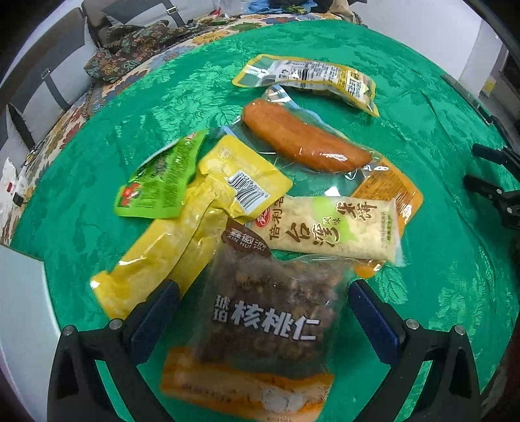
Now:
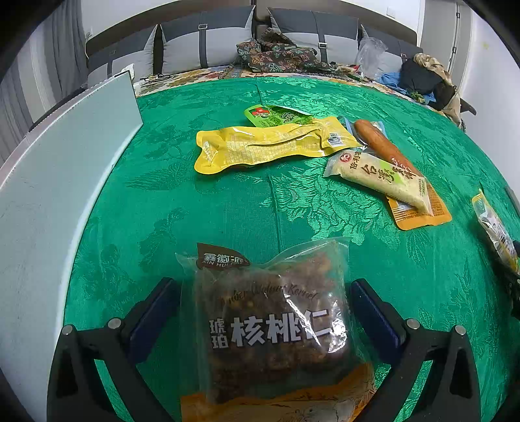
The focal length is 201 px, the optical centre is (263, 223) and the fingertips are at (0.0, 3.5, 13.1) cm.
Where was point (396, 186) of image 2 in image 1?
[344, 247]
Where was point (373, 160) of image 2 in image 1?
[303, 204]
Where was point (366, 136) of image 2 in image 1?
[268, 139]
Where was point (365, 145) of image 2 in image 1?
[274, 157]
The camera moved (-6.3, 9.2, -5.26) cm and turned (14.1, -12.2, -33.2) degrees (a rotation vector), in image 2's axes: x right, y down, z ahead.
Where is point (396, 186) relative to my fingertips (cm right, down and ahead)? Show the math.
Match in image 1: (344, 247)
Lens distortion: significant, but it mostly cancels in the depth
Corrected for the turn = (344, 247) rotated by (-14.1, 12.2, 33.2) degrees = (359, 368)
Disparity in y = 368 - 186 = 182 px
Pixels from centre = 368 - 223 = 145 px
Depth = (focal length × move down - pixels from centre × move ahead) / disparity = (201 × 9.2 - 145 × (-5.26)) / 182 = (1849.2 - (-762.7)) / 182 = 2611.9 / 182 = 14.4 cm
Right of the camera ≈ 11.6 cm
Down from the camera ≈ -3.2 cm
Offset = (right, down, depth) - fingertips = (11.6, -3.2, 14.4) - (0.0, 3.5, 13.1) = (11.6, -6.7, 1.3) cm
Between the fingers? no
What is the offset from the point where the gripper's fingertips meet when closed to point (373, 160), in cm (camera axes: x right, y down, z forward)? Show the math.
Match in image 1: (303, 204)
Lens distortion: too large to triangulate
Depth ≈ 15.6 cm
Right of the camera ≈ 10.0 cm
Down from the camera ≈ -5.7 cm
Offset = (right, down, depth) - fingertips = (10.0, -5.7, 15.6) - (0.0, 3.5, 13.1) = (10.0, -9.2, 2.5) cm
Between the fingers? no
